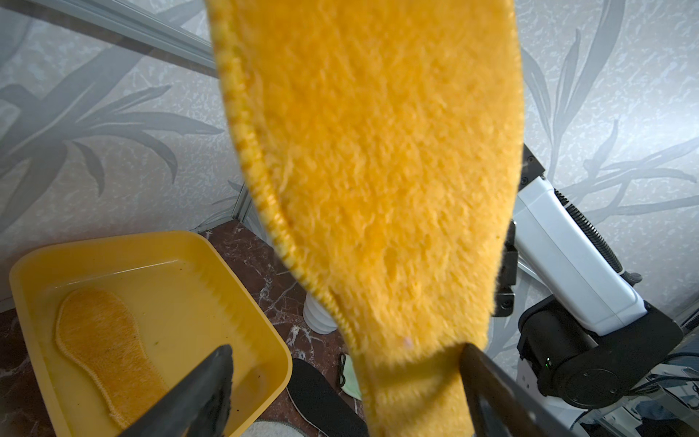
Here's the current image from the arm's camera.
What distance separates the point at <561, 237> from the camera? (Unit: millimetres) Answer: That's 232 millimetres.
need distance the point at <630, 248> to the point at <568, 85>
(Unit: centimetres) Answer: ~36.1 centimetres
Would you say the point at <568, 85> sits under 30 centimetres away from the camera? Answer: Nope.
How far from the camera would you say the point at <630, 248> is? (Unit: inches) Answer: 21.2 inches from the camera.
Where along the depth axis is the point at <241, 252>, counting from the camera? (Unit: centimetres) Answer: The depth is 64.4 centimetres.
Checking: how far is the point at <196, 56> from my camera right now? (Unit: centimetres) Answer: It's about 38.3 centimetres away.
